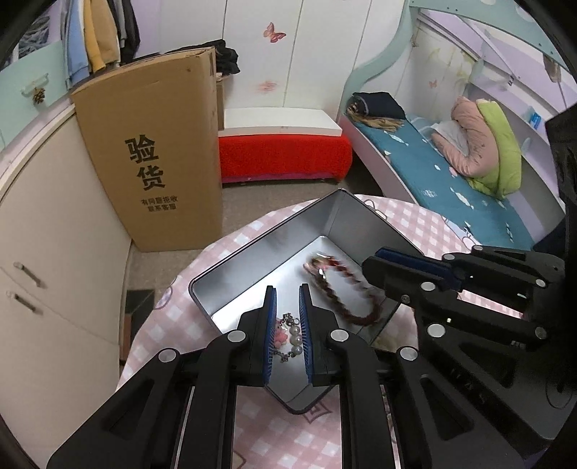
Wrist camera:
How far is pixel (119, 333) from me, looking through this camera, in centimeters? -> ~67.9 cm.
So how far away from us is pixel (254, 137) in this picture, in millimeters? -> ~1016 mm.
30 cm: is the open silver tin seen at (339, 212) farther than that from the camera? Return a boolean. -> False
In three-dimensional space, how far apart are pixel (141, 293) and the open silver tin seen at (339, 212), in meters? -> ~0.979 m.
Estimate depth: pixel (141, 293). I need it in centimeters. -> ~83.4 cm.
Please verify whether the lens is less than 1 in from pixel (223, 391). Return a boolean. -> False
